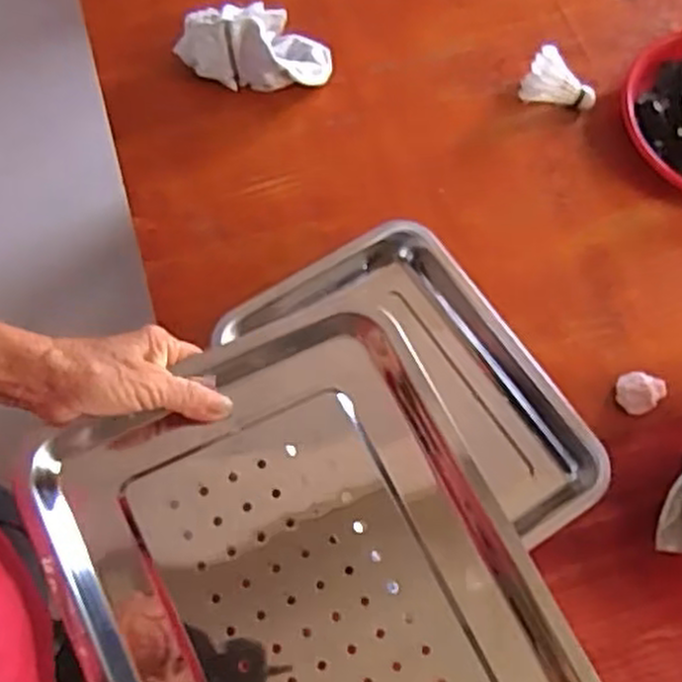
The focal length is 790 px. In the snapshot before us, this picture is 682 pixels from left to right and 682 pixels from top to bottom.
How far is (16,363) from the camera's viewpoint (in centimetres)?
44.7

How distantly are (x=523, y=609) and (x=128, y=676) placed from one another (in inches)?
9.51

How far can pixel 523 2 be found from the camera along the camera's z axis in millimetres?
1033

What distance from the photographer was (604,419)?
31.91 inches

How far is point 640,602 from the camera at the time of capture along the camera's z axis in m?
0.736

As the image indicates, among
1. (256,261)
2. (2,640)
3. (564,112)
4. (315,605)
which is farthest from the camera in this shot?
(564,112)

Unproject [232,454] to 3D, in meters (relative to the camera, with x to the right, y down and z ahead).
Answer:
(-0.069, 0.073, 0.502)

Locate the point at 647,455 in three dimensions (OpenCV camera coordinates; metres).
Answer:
(0.310, 0.116, 0.793)

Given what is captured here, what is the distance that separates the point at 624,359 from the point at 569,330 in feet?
0.206

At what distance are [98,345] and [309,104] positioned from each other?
1.834ft

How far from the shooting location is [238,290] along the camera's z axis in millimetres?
840

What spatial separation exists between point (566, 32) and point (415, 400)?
2.206ft

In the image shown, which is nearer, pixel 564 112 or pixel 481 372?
pixel 481 372

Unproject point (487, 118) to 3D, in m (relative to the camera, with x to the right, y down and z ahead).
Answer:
(0.176, -0.265, 0.956)

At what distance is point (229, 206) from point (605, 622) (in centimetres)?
57.9

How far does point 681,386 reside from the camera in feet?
2.683

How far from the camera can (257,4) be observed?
37.18 inches

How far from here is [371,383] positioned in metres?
0.528

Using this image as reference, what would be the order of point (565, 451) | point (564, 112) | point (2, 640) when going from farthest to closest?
1. point (564, 112)
2. point (565, 451)
3. point (2, 640)

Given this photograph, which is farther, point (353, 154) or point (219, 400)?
point (353, 154)

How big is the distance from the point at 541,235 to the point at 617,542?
338mm

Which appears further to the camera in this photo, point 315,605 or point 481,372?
point 481,372

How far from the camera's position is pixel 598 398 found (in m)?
0.818
